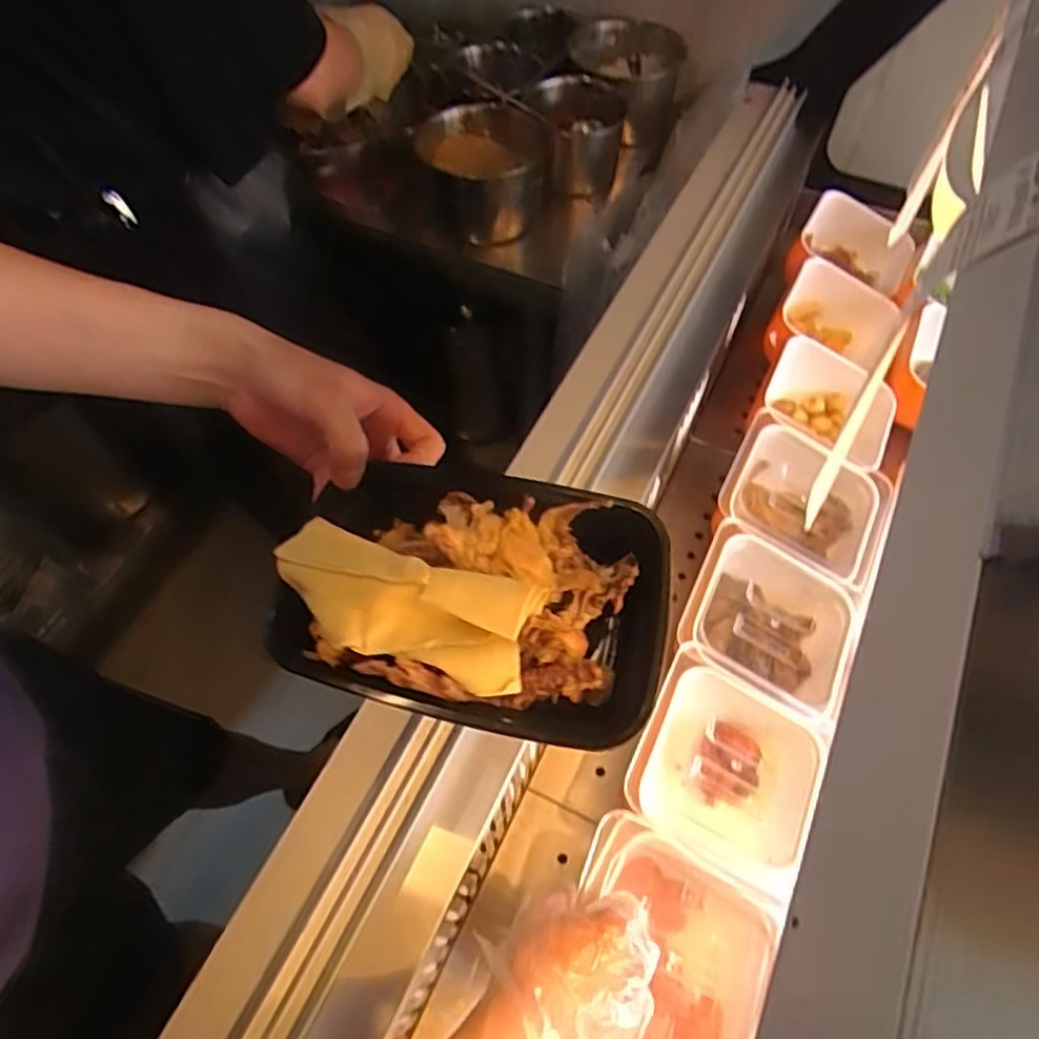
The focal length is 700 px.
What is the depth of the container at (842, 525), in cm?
79.5
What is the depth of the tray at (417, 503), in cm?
38.7
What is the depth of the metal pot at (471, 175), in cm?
105.1
